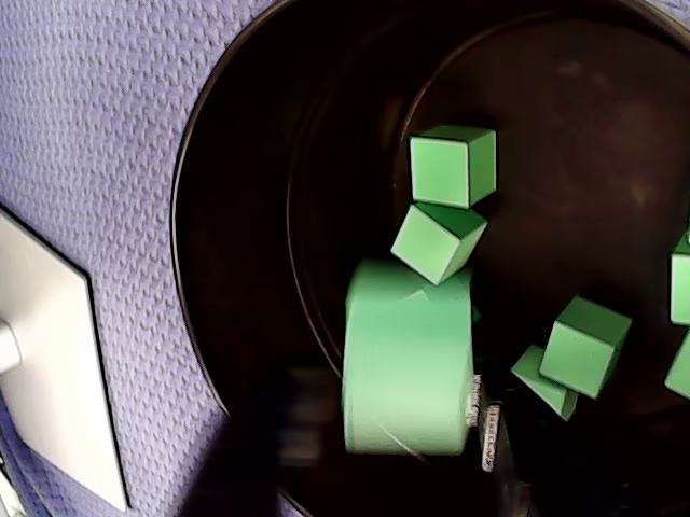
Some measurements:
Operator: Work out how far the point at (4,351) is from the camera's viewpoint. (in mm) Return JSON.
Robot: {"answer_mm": 334}
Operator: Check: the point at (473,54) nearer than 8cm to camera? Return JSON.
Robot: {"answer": false}
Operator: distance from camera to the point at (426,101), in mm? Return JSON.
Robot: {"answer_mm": 184}
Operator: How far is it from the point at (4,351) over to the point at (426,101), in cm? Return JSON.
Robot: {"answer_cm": 34.6}
